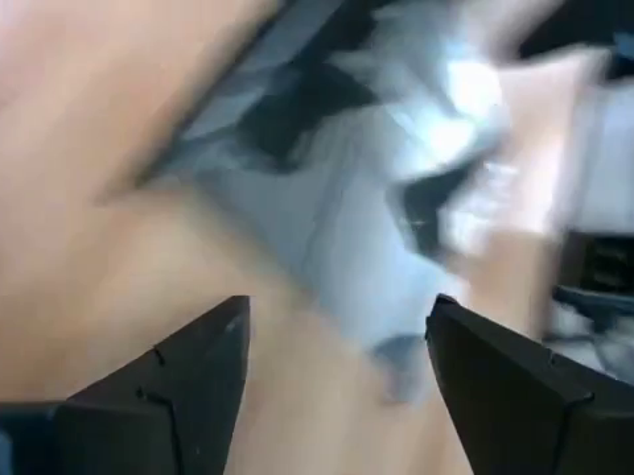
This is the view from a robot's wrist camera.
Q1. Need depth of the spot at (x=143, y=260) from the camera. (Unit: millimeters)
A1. about 115 mm

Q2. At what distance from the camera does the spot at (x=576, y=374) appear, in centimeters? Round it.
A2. about 7 cm

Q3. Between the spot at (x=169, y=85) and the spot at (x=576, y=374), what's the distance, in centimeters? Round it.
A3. about 12 cm

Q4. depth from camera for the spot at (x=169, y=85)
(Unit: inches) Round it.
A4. about 5 in

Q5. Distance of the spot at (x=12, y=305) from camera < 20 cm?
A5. yes

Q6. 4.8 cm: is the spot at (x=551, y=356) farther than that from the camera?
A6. yes

